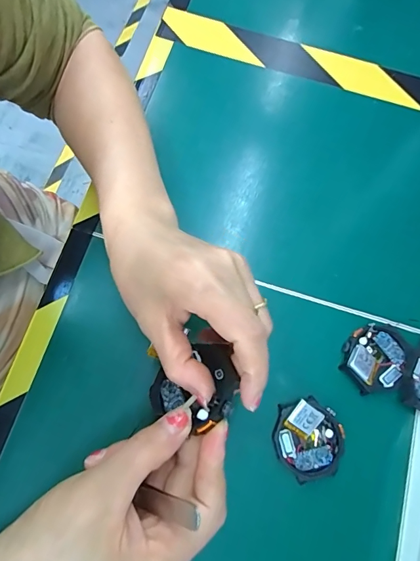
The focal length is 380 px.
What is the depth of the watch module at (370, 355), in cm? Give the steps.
Edge pixels: (341, 352), (410, 352)
True span ≈ 5.2 cm
Apparent span = 410 - 341 = 69 px
Distance from the camera = focal length × true span / apparent span = 380 × 5.2 / 69 = 28.6 cm
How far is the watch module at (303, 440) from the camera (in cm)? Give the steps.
Edge pixels: (307, 396), (307, 482)
True span ≈ 6.1 cm
Apparent span = 482 - 396 = 86 px
Distance from the camera = focal length × true span / apparent span = 380 × 6.1 / 86 = 27.0 cm
